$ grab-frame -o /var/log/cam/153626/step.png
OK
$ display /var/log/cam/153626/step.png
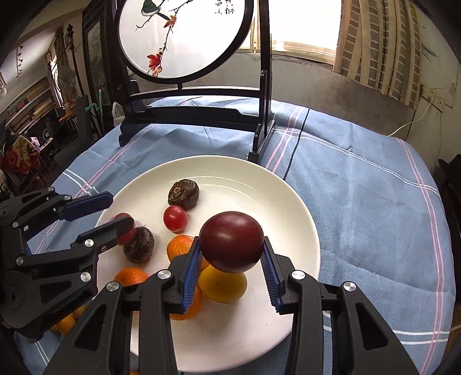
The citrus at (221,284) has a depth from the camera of 12.8 cm.
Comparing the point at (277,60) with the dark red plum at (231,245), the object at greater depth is the point at (277,60).
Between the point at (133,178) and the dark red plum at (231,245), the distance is 26.4 cm.
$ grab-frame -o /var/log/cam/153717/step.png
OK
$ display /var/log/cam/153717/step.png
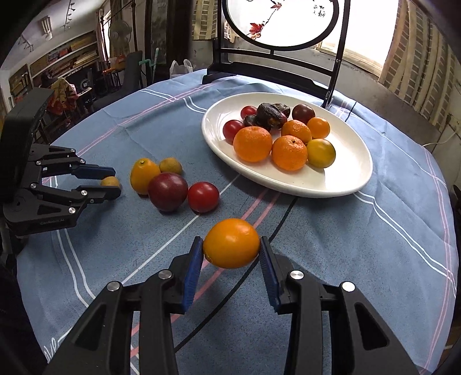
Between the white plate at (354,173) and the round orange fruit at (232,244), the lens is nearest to the round orange fruit.
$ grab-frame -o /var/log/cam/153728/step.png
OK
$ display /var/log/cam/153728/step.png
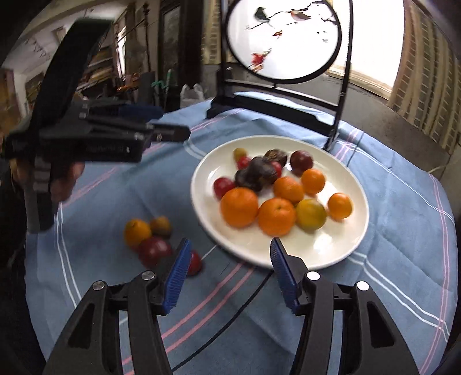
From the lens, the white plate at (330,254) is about 16.3 cm away.
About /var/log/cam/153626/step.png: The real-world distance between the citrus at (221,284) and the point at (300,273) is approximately 7.4 cm.
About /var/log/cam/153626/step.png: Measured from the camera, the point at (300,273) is 7.6 cm away.
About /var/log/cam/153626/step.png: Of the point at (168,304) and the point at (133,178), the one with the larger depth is the point at (133,178).
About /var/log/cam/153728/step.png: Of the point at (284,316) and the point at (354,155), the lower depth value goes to the point at (284,316).
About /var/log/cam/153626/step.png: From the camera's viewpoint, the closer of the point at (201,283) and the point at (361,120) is the point at (201,283).
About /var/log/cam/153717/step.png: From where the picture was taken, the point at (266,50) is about 87.9 cm away.
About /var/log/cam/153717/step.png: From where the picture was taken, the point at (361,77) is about 62.2 cm away.
